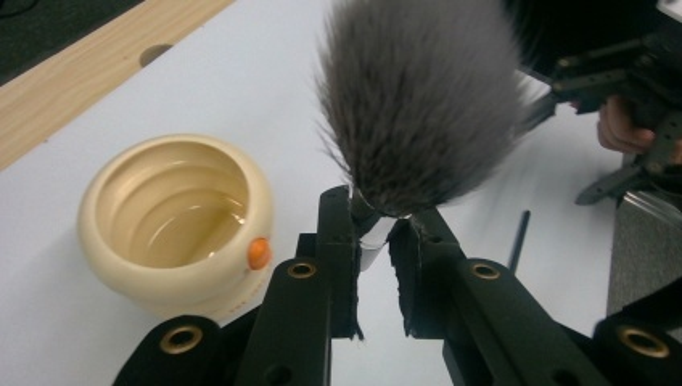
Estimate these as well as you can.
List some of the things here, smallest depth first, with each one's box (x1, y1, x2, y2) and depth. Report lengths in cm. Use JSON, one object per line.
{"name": "cream ceramic bowl", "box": [79, 135, 273, 320], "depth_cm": 26.8}
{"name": "dark thin stick", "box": [508, 211, 531, 273], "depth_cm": 32.6}

